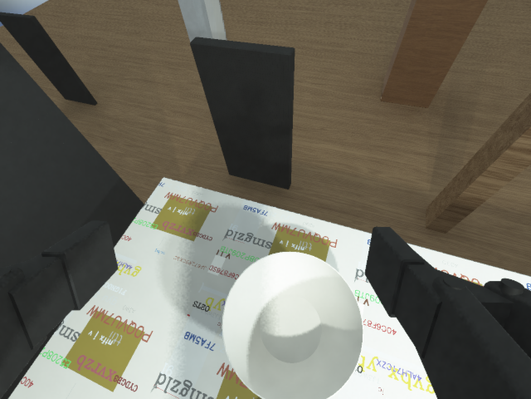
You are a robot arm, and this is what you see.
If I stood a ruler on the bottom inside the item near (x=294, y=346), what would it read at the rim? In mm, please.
72
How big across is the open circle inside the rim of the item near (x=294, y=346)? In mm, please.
145
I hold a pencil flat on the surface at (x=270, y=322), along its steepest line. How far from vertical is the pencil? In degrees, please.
90
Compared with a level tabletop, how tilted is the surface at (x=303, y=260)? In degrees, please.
74
